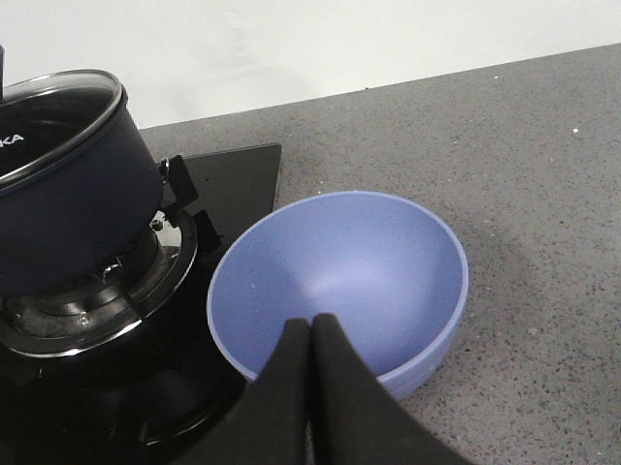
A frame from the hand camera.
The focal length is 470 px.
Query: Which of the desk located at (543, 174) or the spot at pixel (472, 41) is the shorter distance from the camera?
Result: The desk located at (543, 174), by the look of it.
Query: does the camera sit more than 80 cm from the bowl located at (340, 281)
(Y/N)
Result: N
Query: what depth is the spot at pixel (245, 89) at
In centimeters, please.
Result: About 60.0 cm from the camera.
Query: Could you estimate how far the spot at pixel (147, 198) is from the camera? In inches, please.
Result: It's 13.9 in away.
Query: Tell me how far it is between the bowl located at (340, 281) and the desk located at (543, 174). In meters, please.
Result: Best guess: 0.206 m.
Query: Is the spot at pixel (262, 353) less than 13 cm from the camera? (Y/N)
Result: N
